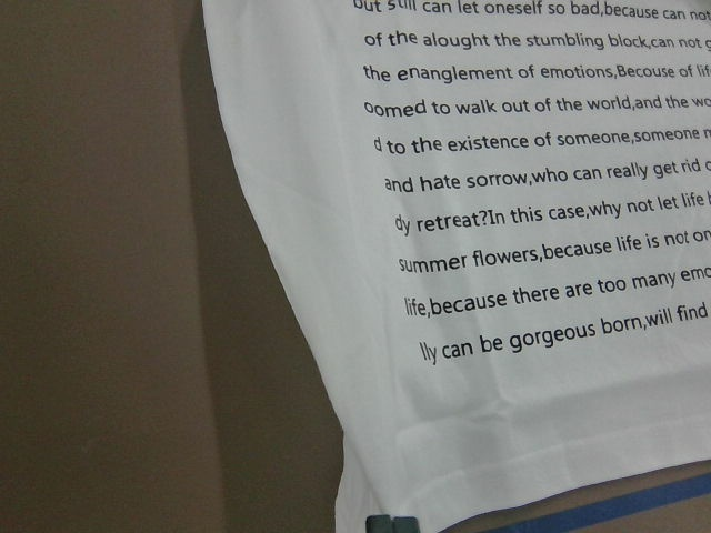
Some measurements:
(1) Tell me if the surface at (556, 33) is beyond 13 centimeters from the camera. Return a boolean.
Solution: True
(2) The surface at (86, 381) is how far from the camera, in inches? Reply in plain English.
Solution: The surface at (86, 381) has a depth from the camera of 9.0 inches.
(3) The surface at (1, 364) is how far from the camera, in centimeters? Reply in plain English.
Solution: From the lens, the surface at (1, 364) is about 22.5 centimeters away.
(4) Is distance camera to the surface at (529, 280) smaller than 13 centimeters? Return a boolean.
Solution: False
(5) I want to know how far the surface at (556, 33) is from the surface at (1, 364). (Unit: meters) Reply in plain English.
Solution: From the surface at (556, 33) to the surface at (1, 364) it is 0.346 meters.
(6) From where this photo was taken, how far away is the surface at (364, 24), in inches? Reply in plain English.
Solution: The z-distance from the camera to the surface at (364, 24) is 11.4 inches.
